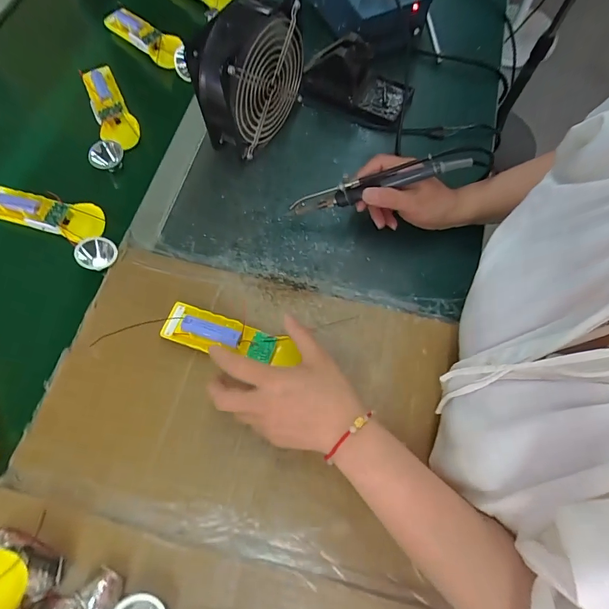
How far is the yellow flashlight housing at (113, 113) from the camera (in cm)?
50.6
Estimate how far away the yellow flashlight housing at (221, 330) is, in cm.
38.9
